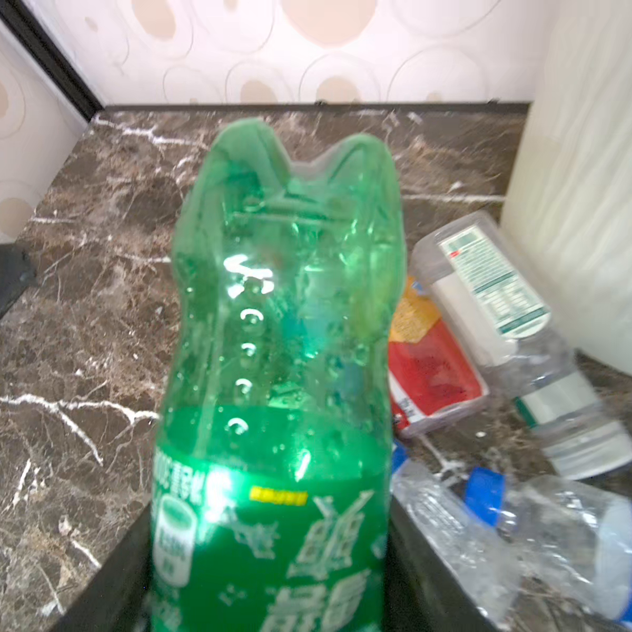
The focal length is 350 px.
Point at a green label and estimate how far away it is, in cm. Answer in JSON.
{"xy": [268, 551], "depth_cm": 6.1}
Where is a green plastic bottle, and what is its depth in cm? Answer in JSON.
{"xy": [247, 451], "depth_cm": 6.3}
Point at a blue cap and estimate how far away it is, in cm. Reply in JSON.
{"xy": [486, 483], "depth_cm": 20.9}
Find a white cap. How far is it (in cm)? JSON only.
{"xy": [598, 451], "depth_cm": 19.0}
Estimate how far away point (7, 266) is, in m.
0.15
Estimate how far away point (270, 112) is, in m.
0.44
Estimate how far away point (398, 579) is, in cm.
7.0
